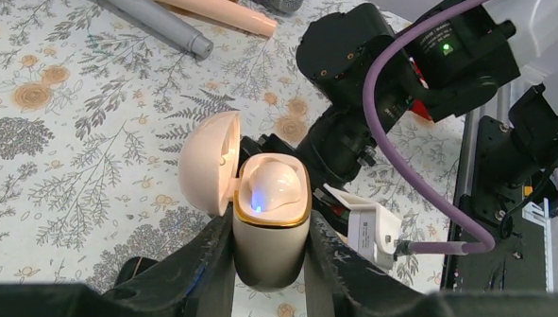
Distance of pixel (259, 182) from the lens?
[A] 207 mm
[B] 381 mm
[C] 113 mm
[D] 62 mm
[C] 113 mm

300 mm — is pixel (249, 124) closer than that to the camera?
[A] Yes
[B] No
[B] No

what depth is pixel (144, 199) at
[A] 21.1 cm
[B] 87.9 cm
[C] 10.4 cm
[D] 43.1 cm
[D] 43.1 cm

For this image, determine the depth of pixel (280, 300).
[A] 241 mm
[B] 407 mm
[B] 407 mm

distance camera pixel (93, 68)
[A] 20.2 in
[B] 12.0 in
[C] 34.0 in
[A] 20.2 in

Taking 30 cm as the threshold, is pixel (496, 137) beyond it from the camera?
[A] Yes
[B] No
[A] Yes

